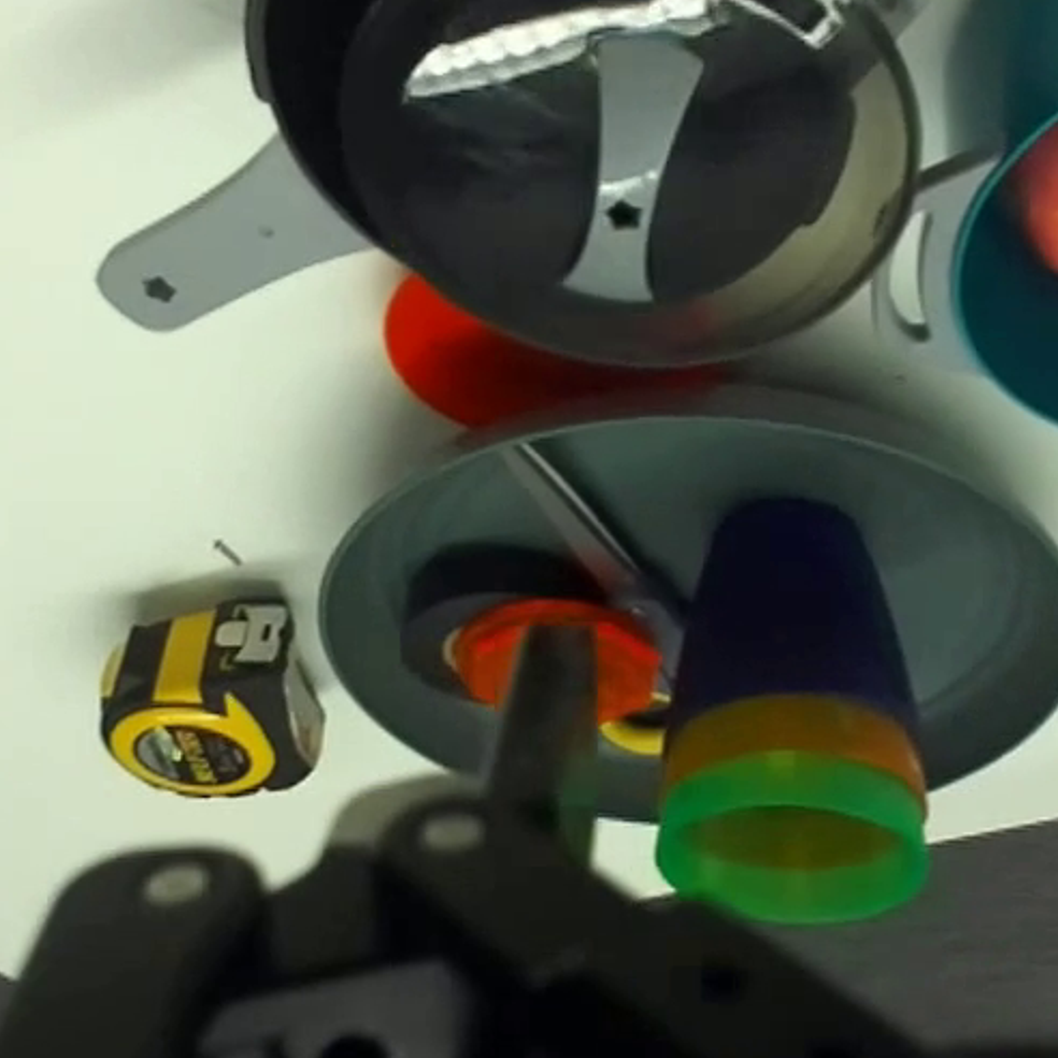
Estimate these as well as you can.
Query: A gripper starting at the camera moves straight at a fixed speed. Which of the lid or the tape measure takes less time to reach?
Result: the lid
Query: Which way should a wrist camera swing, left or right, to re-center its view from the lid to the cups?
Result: right
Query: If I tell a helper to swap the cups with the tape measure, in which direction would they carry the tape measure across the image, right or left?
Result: right
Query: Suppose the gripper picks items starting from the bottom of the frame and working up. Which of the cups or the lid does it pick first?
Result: the cups
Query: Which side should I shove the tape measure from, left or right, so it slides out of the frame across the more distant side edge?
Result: left
